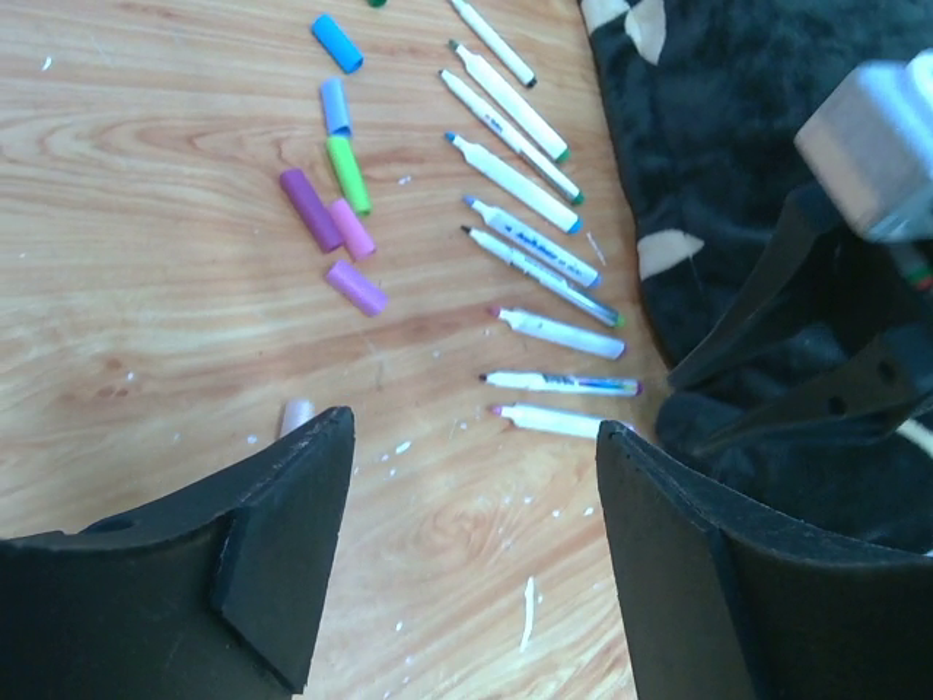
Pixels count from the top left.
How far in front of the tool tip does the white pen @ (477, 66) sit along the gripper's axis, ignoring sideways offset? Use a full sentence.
Ignoring sideways offset, the white pen @ (477, 66) is ahead of the fingertips along the approach axis by 311 millimetres.

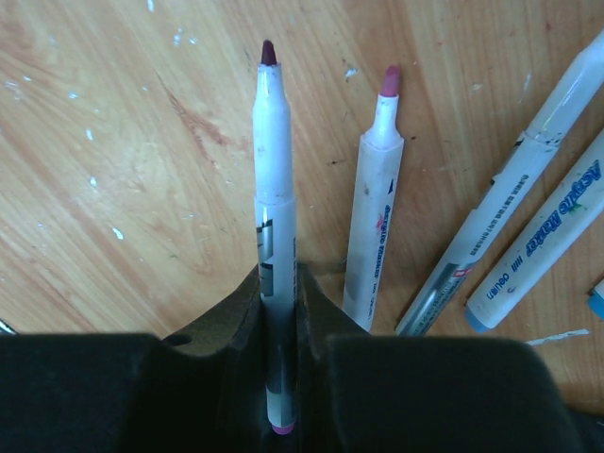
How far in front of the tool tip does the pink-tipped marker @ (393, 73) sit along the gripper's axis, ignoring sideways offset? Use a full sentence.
Ignoring sideways offset, the pink-tipped marker @ (393, 73) is ahead of the fingertips along the approach axis by 11 millimetres.

